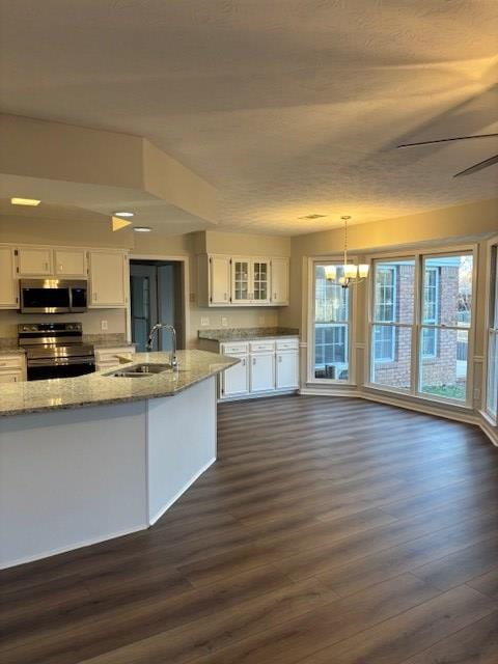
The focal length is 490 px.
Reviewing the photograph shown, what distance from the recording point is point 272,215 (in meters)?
5.82

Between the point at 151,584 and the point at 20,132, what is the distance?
259 centimetres

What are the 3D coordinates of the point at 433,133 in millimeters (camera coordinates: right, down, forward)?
(1156, -1247, 3086)

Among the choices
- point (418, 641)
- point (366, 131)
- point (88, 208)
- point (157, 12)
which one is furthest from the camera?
point (88, 208)

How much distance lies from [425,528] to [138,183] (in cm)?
288

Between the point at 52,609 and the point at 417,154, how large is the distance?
355 centimetres

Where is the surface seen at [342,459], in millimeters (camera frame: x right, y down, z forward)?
(868, 1175, 4547)

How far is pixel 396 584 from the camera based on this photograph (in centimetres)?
257

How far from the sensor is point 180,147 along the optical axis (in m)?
3.30

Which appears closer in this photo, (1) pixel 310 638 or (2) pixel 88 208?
(1) pixel 310 638

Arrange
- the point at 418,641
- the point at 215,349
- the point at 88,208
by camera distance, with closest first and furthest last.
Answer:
the point at 418,641
the point at 88,208
the point at 215,349

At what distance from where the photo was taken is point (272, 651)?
2.09 metres

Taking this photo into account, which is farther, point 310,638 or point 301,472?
point 301,472

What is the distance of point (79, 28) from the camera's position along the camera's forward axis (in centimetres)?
188

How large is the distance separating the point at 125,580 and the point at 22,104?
2.58 metres

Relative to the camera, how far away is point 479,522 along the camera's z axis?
327cm

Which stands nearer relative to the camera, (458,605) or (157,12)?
(157,12)

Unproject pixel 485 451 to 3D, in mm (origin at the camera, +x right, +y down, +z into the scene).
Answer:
(2271, 1153, 4730)

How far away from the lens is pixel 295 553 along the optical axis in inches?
114

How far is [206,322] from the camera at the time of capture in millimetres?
7438

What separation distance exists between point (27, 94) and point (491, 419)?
512 cm

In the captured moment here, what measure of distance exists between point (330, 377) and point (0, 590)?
574 centimetres

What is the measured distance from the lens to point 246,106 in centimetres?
263
